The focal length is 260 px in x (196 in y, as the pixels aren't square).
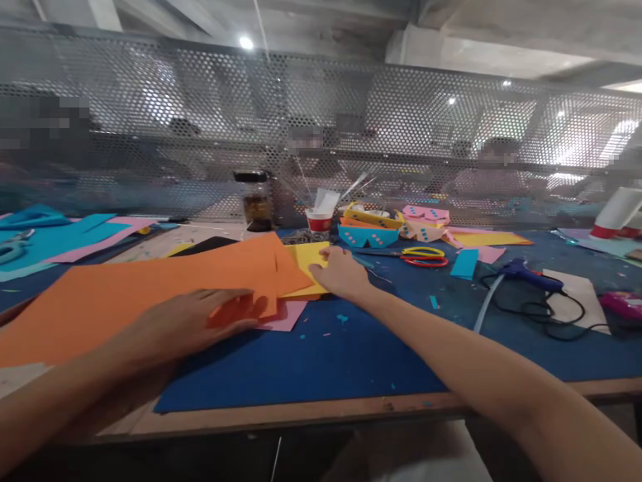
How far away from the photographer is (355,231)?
600 millimetres

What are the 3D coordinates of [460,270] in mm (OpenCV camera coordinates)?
(282, 79, 483)

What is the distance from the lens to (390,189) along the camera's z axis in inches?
47.86

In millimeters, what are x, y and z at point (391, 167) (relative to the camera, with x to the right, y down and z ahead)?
(410, -566, 1459)

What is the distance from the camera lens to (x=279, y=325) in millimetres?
363

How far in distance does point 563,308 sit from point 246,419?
0.47m

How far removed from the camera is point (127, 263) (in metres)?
0.56

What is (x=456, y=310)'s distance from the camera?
1.210 feet

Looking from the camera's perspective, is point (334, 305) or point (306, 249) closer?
point (334, 305)

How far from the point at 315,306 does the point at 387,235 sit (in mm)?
291

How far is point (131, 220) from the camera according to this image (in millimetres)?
724

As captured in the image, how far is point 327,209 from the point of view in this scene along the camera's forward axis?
0.66 m

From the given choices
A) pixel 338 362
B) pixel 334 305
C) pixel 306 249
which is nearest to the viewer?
pixel 338 362

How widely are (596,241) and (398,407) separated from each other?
85.2cm

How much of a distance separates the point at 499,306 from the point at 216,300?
0.41m

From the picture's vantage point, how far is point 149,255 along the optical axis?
0.61 meters

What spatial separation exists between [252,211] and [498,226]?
29.03 inches

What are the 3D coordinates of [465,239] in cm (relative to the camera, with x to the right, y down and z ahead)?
(38.7, -0.4, 63.4)

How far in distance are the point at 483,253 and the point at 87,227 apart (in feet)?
2.98

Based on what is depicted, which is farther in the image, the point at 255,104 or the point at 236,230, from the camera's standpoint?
the point at 236,230

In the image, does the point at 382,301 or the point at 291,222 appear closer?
the point at 382,301

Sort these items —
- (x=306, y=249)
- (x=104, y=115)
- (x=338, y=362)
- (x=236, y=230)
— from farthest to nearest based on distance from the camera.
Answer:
(x=104, y=115)
(x=236, y=230)
(x=306, y=249)
(x=338, y=362)

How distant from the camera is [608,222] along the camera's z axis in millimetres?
607
